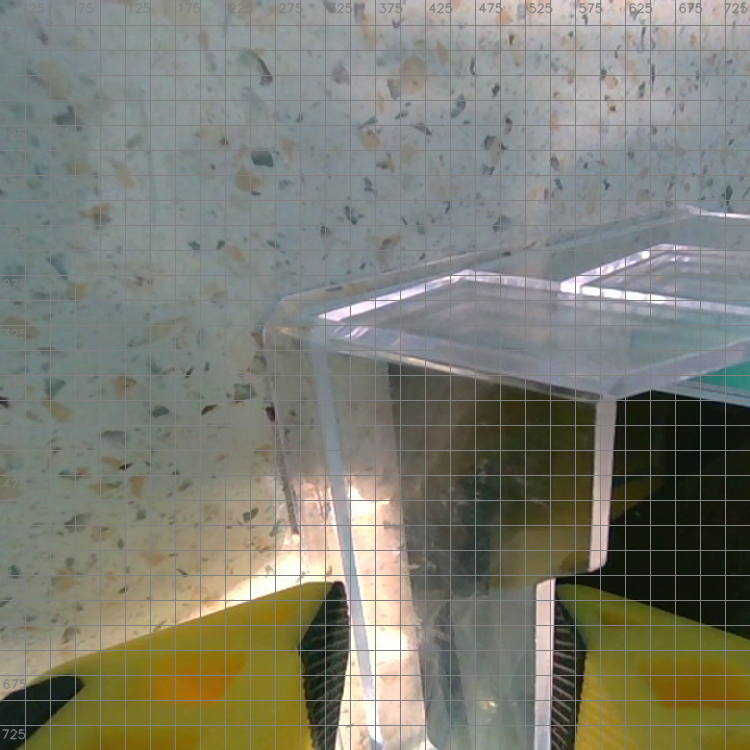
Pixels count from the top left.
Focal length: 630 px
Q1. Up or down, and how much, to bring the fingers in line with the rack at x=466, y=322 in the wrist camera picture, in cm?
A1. Up by 4.1 cm

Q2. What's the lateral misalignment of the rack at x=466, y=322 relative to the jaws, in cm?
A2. Right by 0.3 cm

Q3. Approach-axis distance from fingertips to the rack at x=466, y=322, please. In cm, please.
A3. Approximately 1.5 cm

